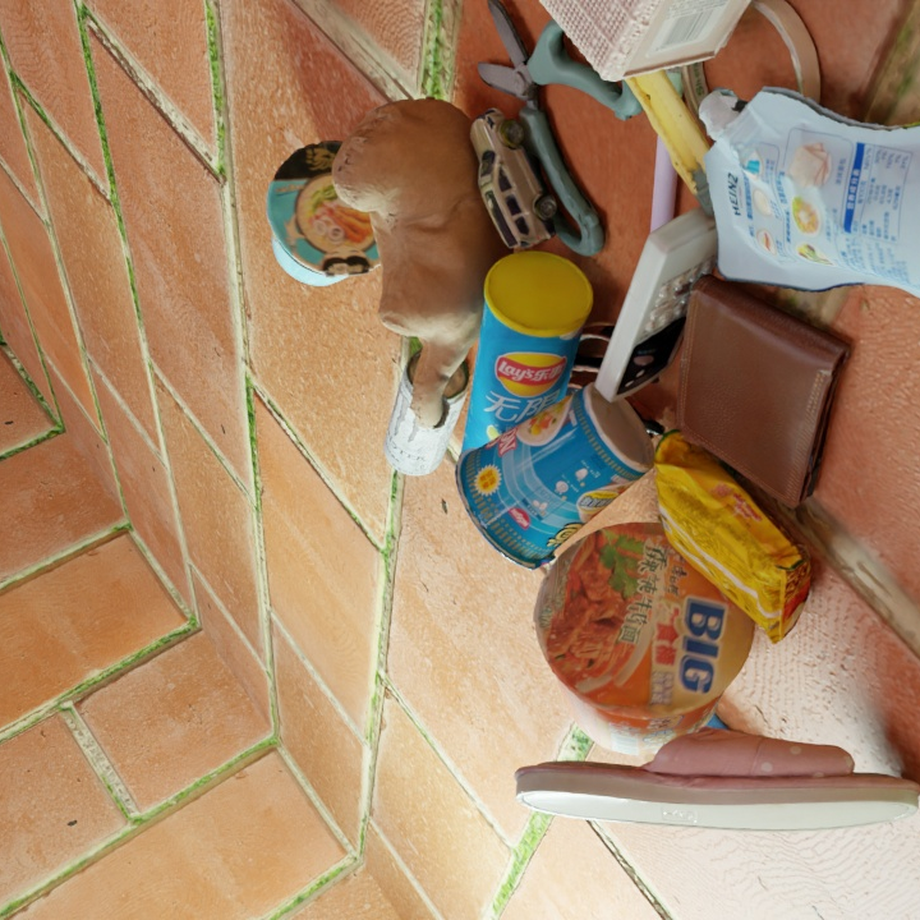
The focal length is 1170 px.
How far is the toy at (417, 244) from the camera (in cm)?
81.1
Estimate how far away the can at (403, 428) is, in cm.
105.0
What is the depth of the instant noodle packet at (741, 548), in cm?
76.2
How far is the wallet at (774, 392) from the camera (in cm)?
68.9
